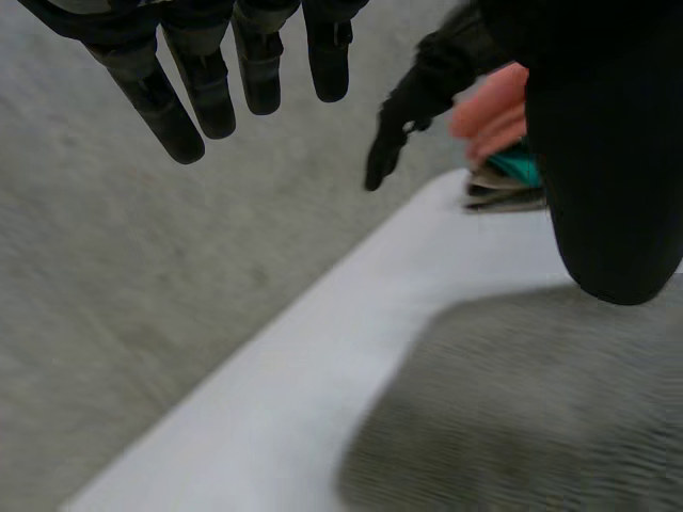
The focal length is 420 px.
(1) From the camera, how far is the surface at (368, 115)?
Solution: Roughly 0.78 m
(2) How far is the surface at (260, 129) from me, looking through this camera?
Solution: Roughly 0.65 m
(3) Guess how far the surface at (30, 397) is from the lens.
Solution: Roughly 0.48 m
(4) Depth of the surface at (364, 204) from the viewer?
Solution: Roughly 0.76 m
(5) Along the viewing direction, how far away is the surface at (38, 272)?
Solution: Roughly 0.49 m
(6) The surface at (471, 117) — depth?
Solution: Roughly 0.51 m
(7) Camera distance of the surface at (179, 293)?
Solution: Roughly 0.58 m
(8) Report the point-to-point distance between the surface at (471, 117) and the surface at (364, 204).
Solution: Roughly 0.29 m
